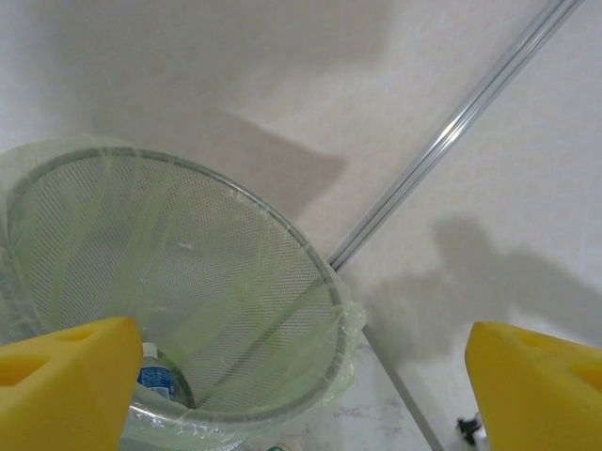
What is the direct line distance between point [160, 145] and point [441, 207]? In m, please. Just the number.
0.592
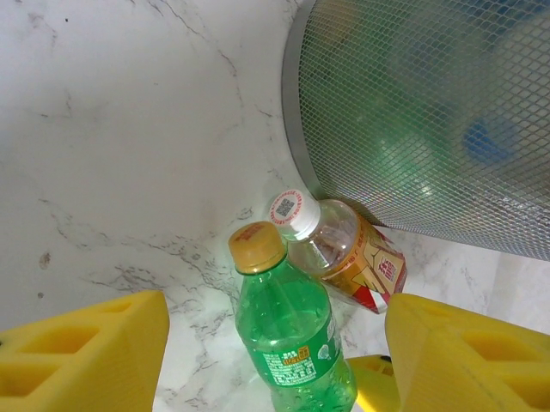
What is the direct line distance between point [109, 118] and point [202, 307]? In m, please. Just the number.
0.123
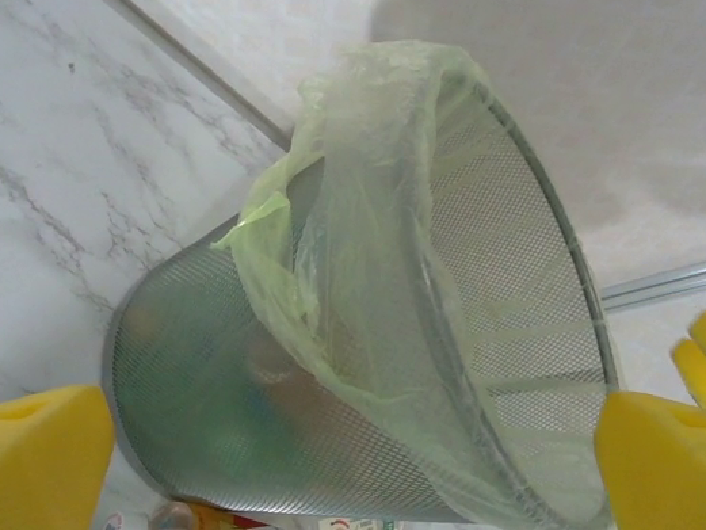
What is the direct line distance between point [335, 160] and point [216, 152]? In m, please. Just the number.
0.351
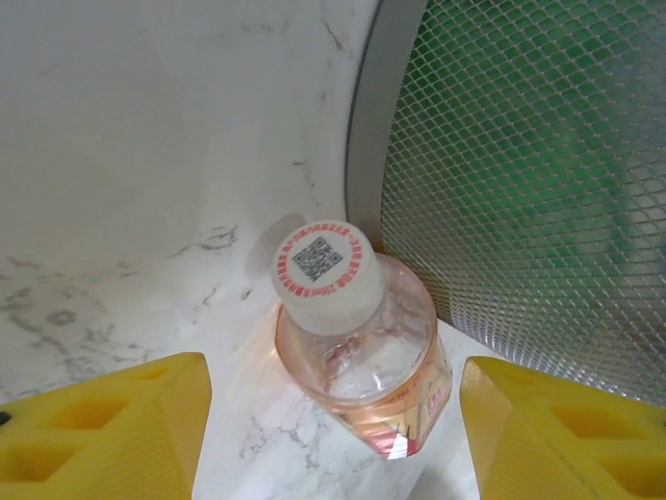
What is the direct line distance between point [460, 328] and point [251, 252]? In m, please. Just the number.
0.095
